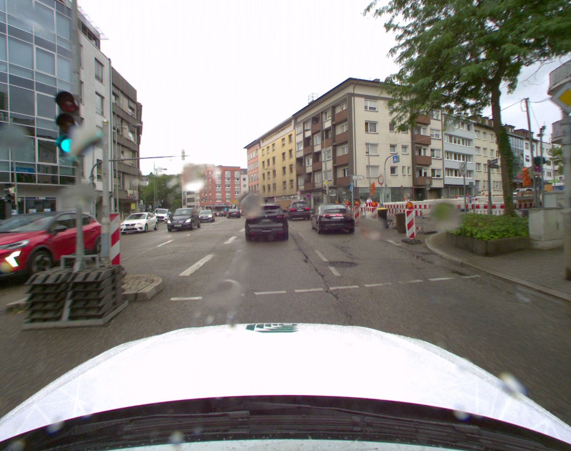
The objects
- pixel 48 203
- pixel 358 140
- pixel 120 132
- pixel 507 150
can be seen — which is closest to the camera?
pixel 120 132

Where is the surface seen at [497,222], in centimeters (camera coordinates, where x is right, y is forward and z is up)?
(607, 943, 10)

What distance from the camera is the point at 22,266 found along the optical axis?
6399 millimetres

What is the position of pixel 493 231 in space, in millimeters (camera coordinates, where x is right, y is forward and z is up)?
(5257, 8317, -115)

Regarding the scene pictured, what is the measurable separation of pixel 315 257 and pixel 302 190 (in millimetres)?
44724

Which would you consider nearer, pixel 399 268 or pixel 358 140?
pixel 399 268

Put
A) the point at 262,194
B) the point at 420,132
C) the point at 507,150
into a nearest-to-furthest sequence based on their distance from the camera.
the point at 507,150 < the point at 420,132 < the point at 262,194

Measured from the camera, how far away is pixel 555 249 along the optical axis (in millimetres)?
8393

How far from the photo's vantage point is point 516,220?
9.46 metres

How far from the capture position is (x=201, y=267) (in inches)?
309

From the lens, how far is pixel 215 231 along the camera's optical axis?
2000 cm

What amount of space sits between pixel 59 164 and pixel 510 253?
2520 cm

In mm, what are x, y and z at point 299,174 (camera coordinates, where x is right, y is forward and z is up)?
(2386, 54222, 8689)

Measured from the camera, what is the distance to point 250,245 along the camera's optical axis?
12091mm

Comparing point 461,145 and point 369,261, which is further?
point 461,145

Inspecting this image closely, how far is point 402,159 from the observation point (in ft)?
143

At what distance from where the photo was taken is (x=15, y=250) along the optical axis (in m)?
6.35

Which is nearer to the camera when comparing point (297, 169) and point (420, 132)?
point (420, 132)

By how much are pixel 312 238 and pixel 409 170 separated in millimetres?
35637

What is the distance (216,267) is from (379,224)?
36.5ft

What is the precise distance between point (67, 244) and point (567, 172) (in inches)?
1873

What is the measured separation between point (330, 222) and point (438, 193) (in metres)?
40.5

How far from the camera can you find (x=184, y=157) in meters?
23.4
